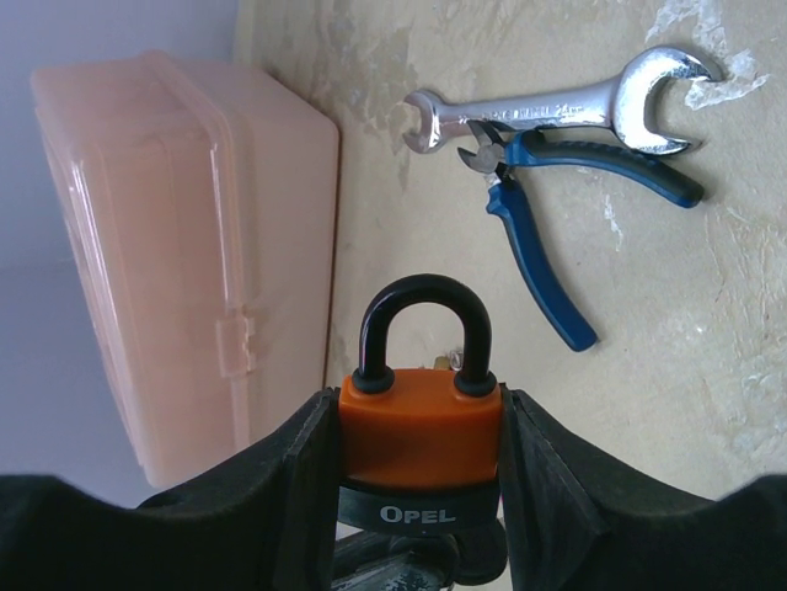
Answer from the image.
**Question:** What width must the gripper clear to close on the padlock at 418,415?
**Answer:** ~40 mm.

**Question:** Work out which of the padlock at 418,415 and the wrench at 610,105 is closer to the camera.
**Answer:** The padlock.

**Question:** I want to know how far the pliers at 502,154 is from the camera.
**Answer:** ~311 mm.

